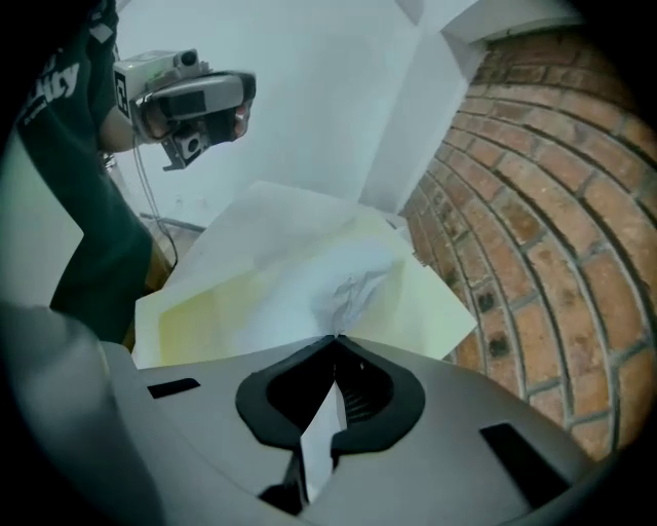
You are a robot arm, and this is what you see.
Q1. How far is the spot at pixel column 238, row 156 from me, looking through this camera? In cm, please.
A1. Looks like 56.2 centimetres.

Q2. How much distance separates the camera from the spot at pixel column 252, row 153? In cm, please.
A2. Somewhere near 55.1 centimetres.

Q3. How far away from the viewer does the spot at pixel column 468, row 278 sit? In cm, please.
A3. The depth is 24.4 centimetres.

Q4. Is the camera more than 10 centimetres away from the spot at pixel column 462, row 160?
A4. Yes.

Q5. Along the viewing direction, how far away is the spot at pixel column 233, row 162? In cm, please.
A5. I'd say 58.4 centimetres.

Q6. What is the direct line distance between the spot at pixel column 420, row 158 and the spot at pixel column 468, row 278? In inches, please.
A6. Looks like 18.1 inches.

